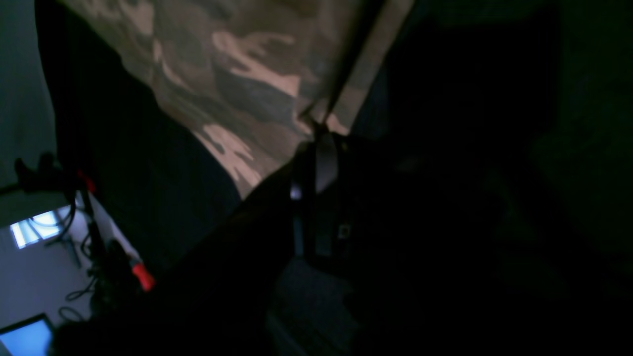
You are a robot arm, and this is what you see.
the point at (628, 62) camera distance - 0.046 meters
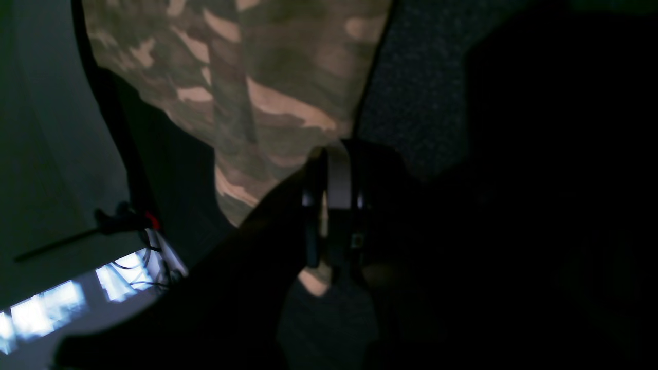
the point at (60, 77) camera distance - 0.516 meters
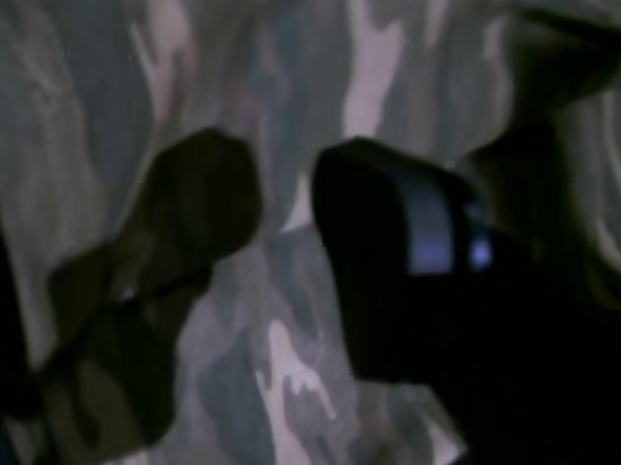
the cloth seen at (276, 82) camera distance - 0.144 meters
